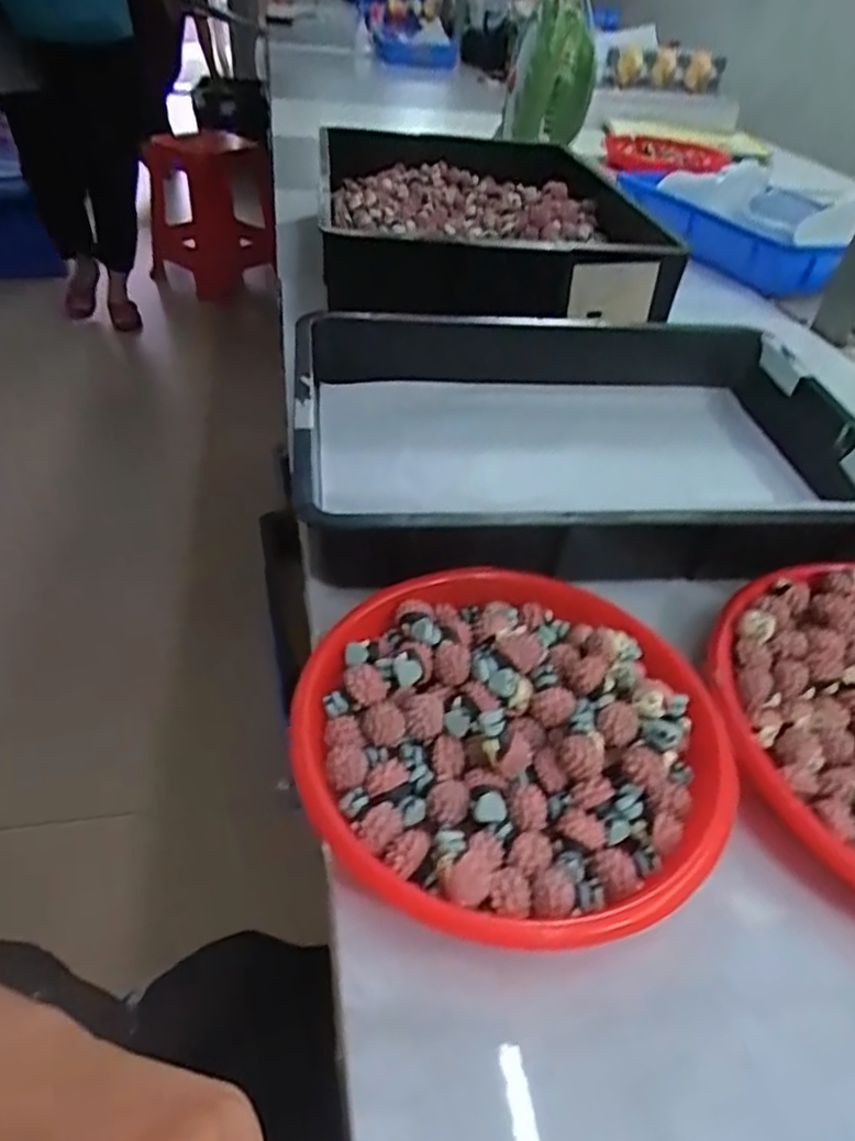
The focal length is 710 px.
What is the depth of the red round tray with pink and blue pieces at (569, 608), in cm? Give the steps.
Endpoints: (290, 759), (736, 759)
True size ≈ 21.0 cm
Apparent size = 736 - 290 = 446 px
Distance = focal length * true size / apparent size = 710 * 21.0 / 446 = 33.4 cm
